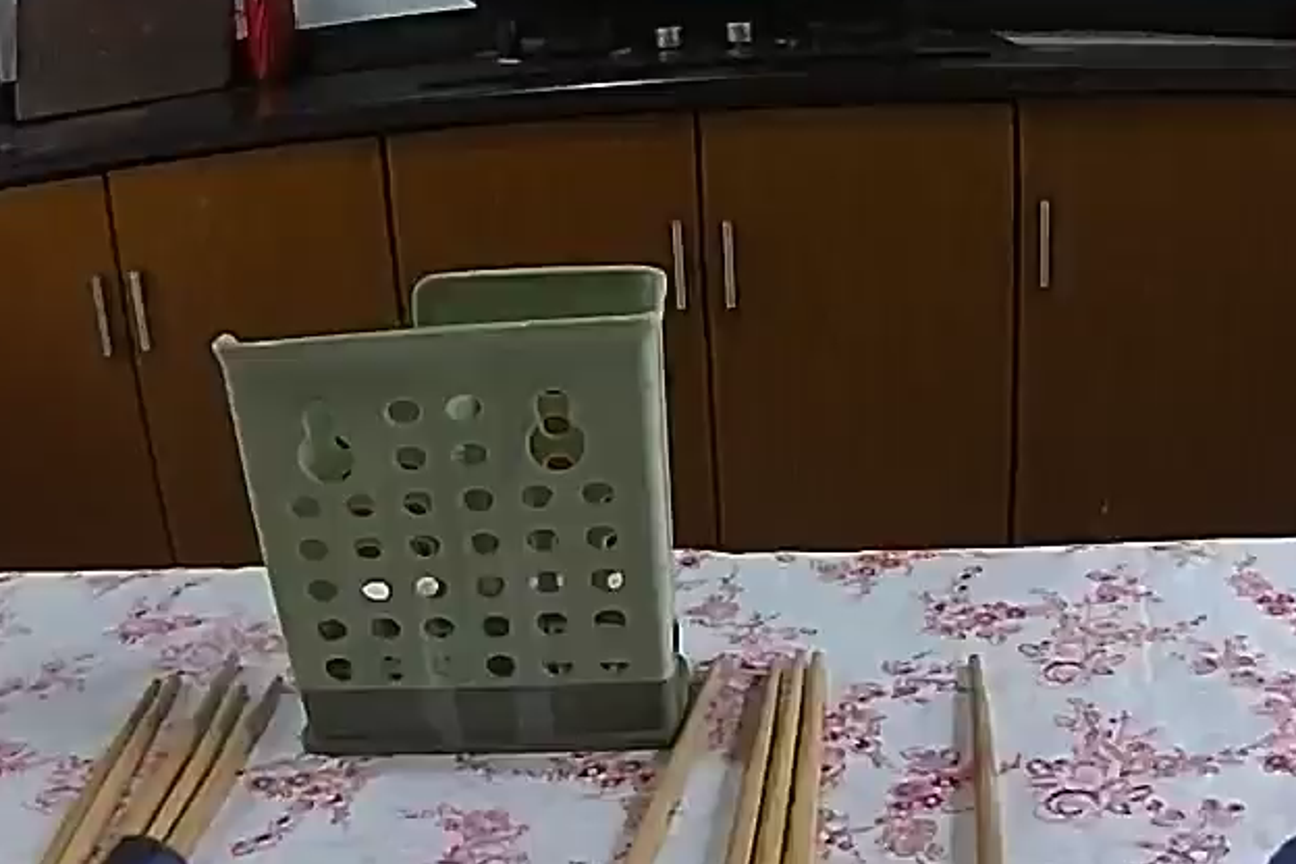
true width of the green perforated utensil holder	13cm
